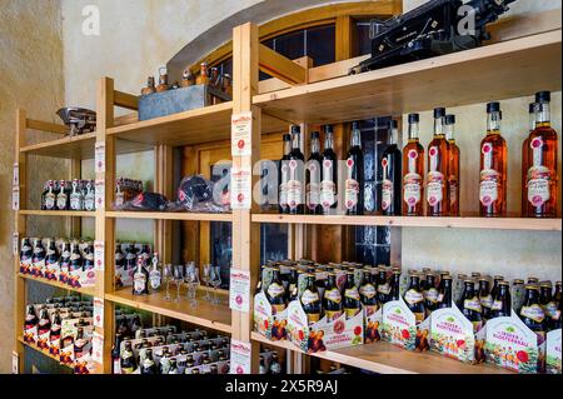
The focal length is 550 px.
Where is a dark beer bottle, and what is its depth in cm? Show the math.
Pixel: (354, 174)
Opposite edges: (353, 214), (355, 121)
Size in pixels = √((355 − 353)² + (214 − 121)²) = 93 px
Physical size ≈ 29.2 cm
Distance from the camera = focal length × physical size / size in pixels = 550 × 29.2 / 93 = 172.7 cm
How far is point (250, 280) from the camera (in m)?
1.80
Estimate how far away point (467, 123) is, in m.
1.77
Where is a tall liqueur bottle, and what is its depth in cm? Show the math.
Pixel: (542, 163)
Opposite edges: (542, 217), (543, 91)
Size in pixels = √((543 − 542)² + (217 − 91)²) = 126 px
Physical size ≈ 32.5 cm
Distance from the camera = focal length × physical size / size in pixels = 550 × 32.5 / 126 = 141.9 cm
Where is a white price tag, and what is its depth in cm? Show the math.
Pixel: (240, 186)
Opposite edges: (240, 208), (243, 165)
Size in pixels = √((243 − 240)² + (208 − 165)²) = 43 px
Physical size ≈ 14.1 cm
Distance from the camera = focal length × physical size / size in pixels = 550 × 14.1 / 43 = 180.3 cm
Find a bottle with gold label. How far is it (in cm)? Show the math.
Pixel: (310, 299)
Opposite edges: (309, 273), (312, 323)
Size in pixels = √((312 − 309)² + (323 − 273)²) = 50 px
Physical size ≈ 15.3 cm
Distance from the camera = focal length × physical size / size in pixels = 550 × 15.3 / 50 = 168.3 cm
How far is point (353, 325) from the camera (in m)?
1.69
